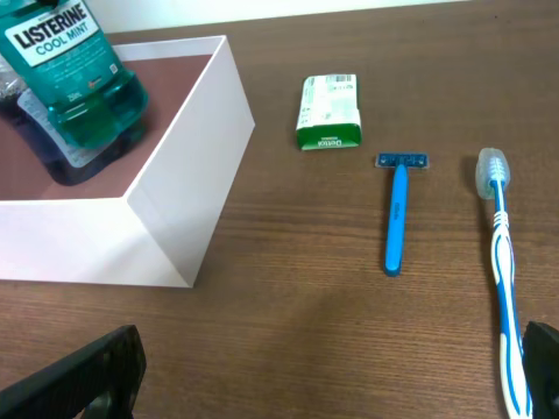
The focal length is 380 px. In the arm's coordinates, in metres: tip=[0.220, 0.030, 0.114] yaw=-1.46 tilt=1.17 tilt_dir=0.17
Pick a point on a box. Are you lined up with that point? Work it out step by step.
Box: at (119, 228)
Where the gripper would land, going straight down: below the picture
Error right in the picture ≈ -0.125 m
Error up in the picture ≈ 0.096 m
Picture right, in the arm's axes = (cos(yaw), sin(yaw)) = (cos(-1.46), sin(-1.46)) = (0.111, -0.994)
Picture up, in the arm's axes = (-sin(yaw), cos(yaw)) = (0.994, 0.111)
Move = error right · picture right + error up · picture up = -0.125 · (0.111, -0.994) + 0.096 · (0.994, 0.111) = (0.082, 0.135) m
Target = tip + move = (0.220, 0.030) + (0.082, 0.135) = (0.302, 0.165) m
Length of the move = √(0.082² + 0.135²) = 0.158 m
Lined up (within 0.02 m)? 0.158 ≥ 0.02, so no
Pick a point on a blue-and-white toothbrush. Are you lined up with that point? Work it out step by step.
Blue-and-white toothbrush: at (494, 175)
Where the gripper would land, going straight down: below the picture
Error right in the picture ≈ 0.107 m
Error up in the picture ≈ 0.161 m
Picture right, in the arm's axes = (cos(yaw), sin(yaw)) = (cos(-1.46), sin(-1.46)) = (0.111, -0.994)
Picture up, in the arm's axes = (-sin(yaw), cos(yaw)) = (0.994, 0.111)
Move = error right · picture right + error up · picture up = 0.107 · (0.111, -0.994) + 0.161 · (0.994, 0.111) = (0.172, -0.088) m
Target = tip + move = (0.220, 0.030) + (0.172, -0.088) = (0.392, -0.058) m
Length of the move = √(0.172² + (-0.088)²) = 0.193 m
Lined up (within 0.02 m)? 0.193 ≥ 0.02, so no
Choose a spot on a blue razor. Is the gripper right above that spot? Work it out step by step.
Blue razor: at (398, 161)
Where the gripper would land, going straight down: below the picture
Error right in the picture ≈ 0.045 m
Error up in the picture ≈ 0.201 m
Picture right, in the arm's axes = (cos(yaw), sin(yaw)) = (cos(-1.46), sin(-1.46)) = (0.111, -0.994)
Picture up, in the arm's axes = (-sin(yaw), cos(yaw)) = (0.994, 0.111)
Move = error right · picture right + error up · picture up = 0.045 · (0.111, -0.994) + 0.201 · (0.994, 0.111) = (0.205, -0.022) m
Target = tip + move = (0.220, 0.030) + (0.205, -0.022) = (0.425, 0.008) m
Length of the move = √(0.205² + (-0.022)²) = 0.206 m
Lined up (within 0.02 m)? 0.206 ≥ 0.02, so no
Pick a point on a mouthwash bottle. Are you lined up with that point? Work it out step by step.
Mouthwash bottle: at (43, 33)
Where the gripper would land, going straight down: below the picture
Error right in the picture ≈ -0.191 m
Error up in the picture ≈ 0.217 m
Picture right, in the arm's axes = (cos(yaw), sin(yaw)) = (cos(-1.46), sin(-1.46)) = (0.111, -0.994)
Picture up, in the arm's axes = (-sin(yaw), cos(yaw)) = (0.994, 0.111)
Move = error right · picture right + error up · picture up = -0.191 · (0.111, -0.994) + 0.217 · (0.994, 0.111) = (0.194, 0.214) m
Target = tip + move = (0.220, 0.030) + (0.194, 0.214) = (0.414, 0.244) m
Length of the move = √(0.194² + 0.214²) = 0.289 m
Lined up (within 0.02 m)? 0.289 ≥ 0.02, so no
